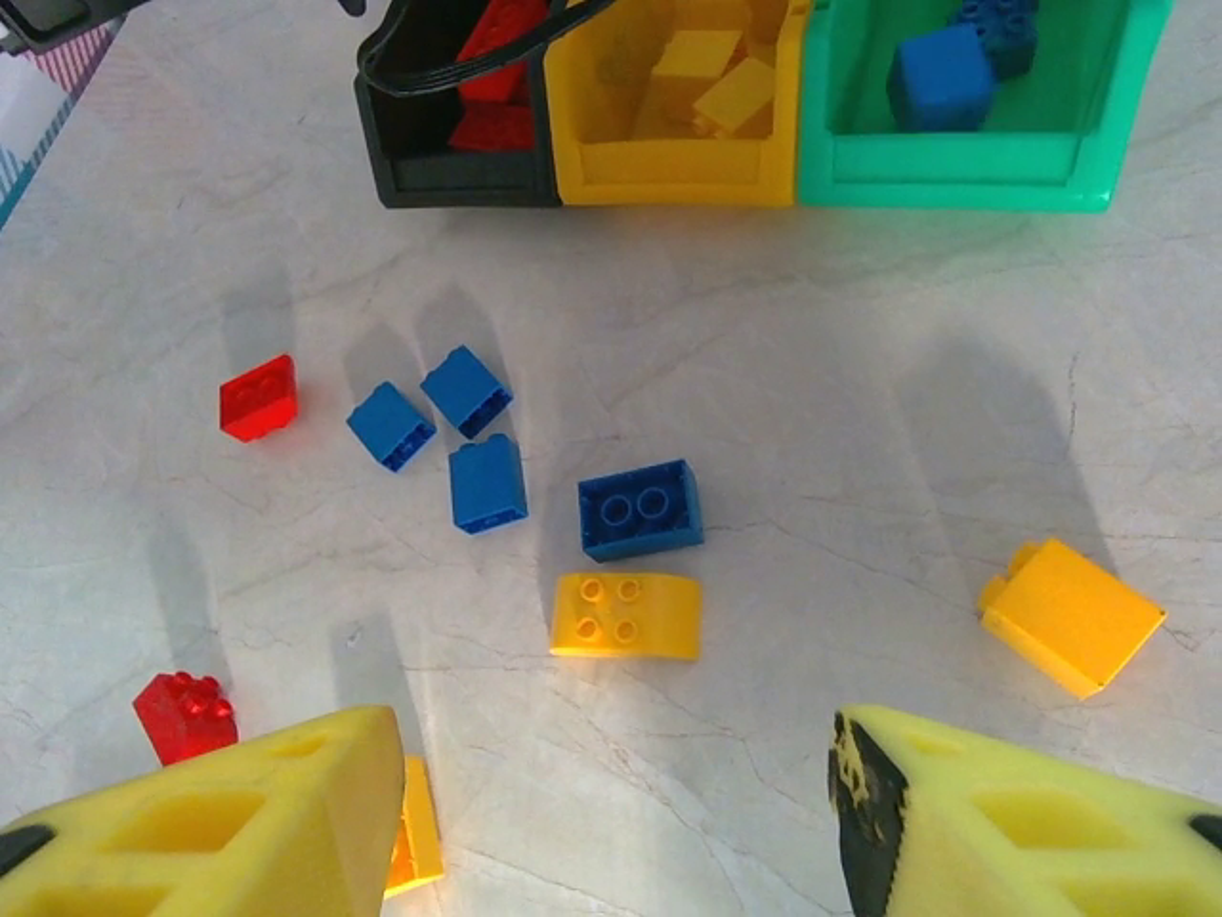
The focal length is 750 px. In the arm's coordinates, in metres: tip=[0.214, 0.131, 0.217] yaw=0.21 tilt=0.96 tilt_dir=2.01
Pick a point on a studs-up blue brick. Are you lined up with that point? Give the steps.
Studs-up blue brick: at (384, 421)
Spot straight below the gripper: (797, 799)
Offset right in the picture ≈ -0.185 m
Offset up in the picture ≈ 0.183 m
Picture right, in the arm's axes = (cos(yaw), sin(yaw)) = (cos(0.21), sin(0.21)) = (0.978, 0.208)
Picture up, in the arm's axes = (-sin(yaw), cos(yaw)) = (-0.208, 0.978)
Move = offset right · picture right + offset up · picture up = -0.185 · (0.978, 0.208) + 0.183 · (-0.208, 0.978) = (-0.219, 0.140) m
Goal = tip + move = (0.214, 0.131) + (-0.219, 0.140) = (-0.005, 0.271) m
Length of the move = √((-0.219)² + 0.140²) = 0.260 m
Lined up (within 0.02 m)? 0.260 ≥ 0.02, so no
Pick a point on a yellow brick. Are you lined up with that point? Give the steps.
Yellow brick: at (1062, 612)
Spot straight below the gripper: (797, 799)
Offset right in the picture ≈ 0.092 m
Offset up in the picture ≈ 0.051 m
Picture right, in the arm's axes = (cos(yaw), sin(yaw)) = (cos(0.21), sin(0.21)) = (0.978, 0.208)
Picture up, in the arm's axes = (-sin(yaw), cos(yaw)) = (-0.208, 0.978)
Move = offset right · picture right + offset up · picture up = 0.092 · (0.978, 0.208) + 0.051 · (-0.208, 0.978) = (0.079, 0.069) m
Goal = tip + move = (0.214, 0.131) + (0.079, 0.069) = (0.293, 0.200) m
Length of the move = √(0.079² + 0.069²) = 0.105 m
Lined up (within 0.02 m)? 0.105 ≥ 0.02, so no
